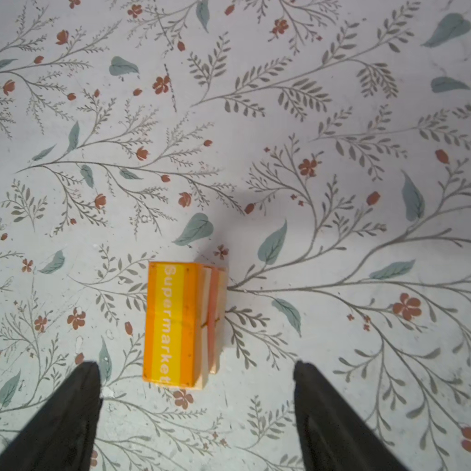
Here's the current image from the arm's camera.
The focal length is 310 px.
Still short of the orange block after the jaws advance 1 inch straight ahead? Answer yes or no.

Yes.

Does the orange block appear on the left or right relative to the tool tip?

Relative to the gripper, the orange block is on the left.

